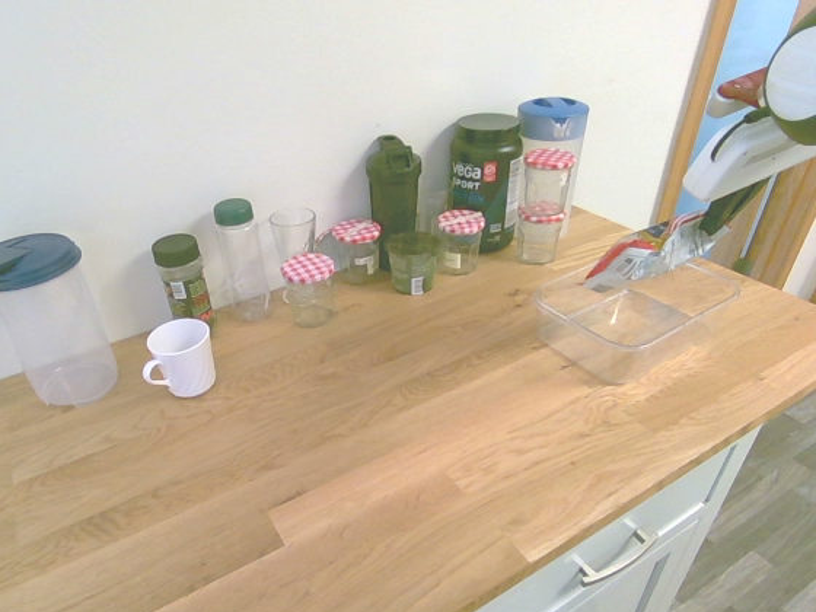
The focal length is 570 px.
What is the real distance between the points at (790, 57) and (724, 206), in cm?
26.7
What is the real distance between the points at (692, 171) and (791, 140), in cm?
14.1
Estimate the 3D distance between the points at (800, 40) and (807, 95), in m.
0.042
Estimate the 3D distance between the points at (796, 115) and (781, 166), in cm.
21.8
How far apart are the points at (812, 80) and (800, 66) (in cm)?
1.5
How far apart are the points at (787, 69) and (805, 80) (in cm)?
1.9
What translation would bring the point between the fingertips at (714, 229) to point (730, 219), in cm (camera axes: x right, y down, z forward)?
0.0, -0.6, -3.0
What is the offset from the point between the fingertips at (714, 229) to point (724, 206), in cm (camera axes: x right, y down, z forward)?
-1.6, -1.8, -4.4
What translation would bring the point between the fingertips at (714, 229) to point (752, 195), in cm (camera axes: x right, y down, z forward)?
0.8, -2.7, -5.5
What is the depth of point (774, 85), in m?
0.437
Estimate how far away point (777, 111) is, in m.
0.440
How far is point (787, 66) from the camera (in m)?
0.424
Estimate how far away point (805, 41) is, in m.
0.413
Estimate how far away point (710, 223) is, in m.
0.696
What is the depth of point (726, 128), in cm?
55.2
